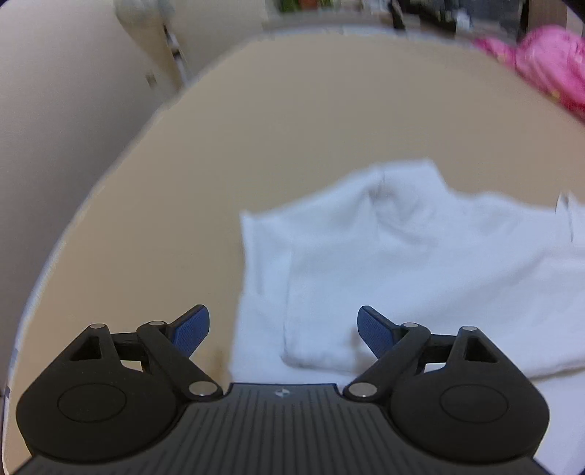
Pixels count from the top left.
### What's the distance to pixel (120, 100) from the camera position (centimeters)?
123.6 centimeters

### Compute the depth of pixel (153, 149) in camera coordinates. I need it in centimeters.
43.1 centimeters

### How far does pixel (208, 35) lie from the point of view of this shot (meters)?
1.369 meters

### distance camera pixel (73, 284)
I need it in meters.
0.265 meters

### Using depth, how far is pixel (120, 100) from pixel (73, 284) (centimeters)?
151.8 centimeters

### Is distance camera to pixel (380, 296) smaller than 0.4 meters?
yes

